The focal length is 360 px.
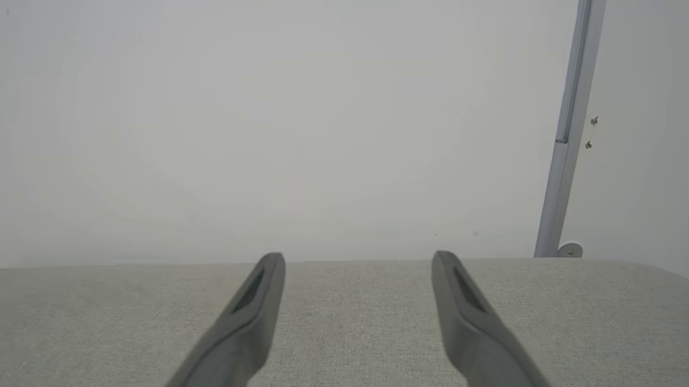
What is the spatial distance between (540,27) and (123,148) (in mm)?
608

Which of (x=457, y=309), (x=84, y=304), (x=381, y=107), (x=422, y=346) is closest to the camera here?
(x=457, y=309)

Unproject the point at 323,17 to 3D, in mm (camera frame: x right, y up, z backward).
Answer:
(-28, 226, -469)

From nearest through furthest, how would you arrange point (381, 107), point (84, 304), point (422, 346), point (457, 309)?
1. point (457, 309)
2. point (422, 346)
3. point (84, 304)
4. point (381, 107)

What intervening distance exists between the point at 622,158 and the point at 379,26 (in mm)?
429

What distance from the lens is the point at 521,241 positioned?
0.570 meters

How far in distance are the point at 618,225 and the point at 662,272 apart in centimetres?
23.7

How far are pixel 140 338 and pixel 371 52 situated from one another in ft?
1.370

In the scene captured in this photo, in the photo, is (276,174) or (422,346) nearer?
(422,346)

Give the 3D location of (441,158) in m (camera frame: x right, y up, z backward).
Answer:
(0.139, 0.050, -0.526)

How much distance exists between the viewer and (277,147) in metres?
0.533

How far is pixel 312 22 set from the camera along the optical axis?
1.546ft

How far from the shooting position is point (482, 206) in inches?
21.68

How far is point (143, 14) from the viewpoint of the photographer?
1.571 feet

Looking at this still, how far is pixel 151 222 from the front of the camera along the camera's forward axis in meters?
0.594

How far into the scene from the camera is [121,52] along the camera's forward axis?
498mm

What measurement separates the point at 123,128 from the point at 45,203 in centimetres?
20.7

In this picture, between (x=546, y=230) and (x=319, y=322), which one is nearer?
(x=319, y=322)

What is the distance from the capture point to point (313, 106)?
509 millimetres

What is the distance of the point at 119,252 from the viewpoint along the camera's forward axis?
2.028 ft

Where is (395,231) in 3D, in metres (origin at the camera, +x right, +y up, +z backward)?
(0.079, -0.061, -0.572)

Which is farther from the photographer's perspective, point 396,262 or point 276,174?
point 276,174

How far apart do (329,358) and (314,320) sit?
50mm
